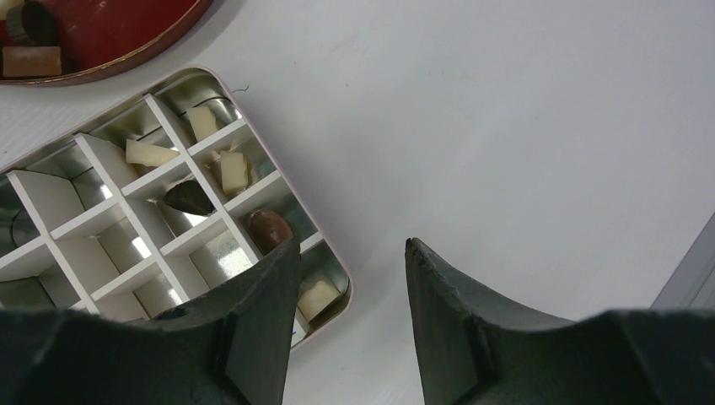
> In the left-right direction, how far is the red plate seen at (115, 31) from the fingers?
0.180 meters left
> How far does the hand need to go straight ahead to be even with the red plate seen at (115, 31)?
0.192 meters
